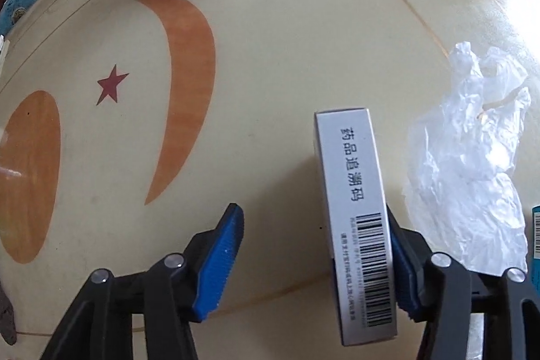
[INFO] line length the white box at (355, 224) to the round cream worktop at (291, 44): 13.3 centimeters.
[INFO] the white box measured width: 2.0 centimeters.
[INFO] distance camera to the round cream worktop: 17.5 centimeters.
